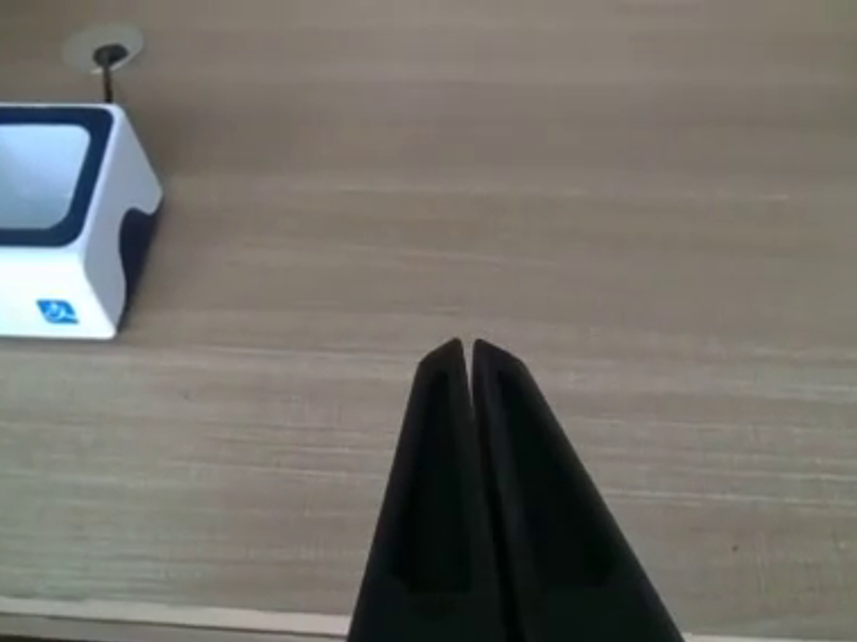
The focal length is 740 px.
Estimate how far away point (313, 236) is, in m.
0.486
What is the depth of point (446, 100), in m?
0.569
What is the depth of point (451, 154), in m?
0.534
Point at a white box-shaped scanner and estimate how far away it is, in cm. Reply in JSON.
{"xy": [28, 245], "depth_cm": 37.4}
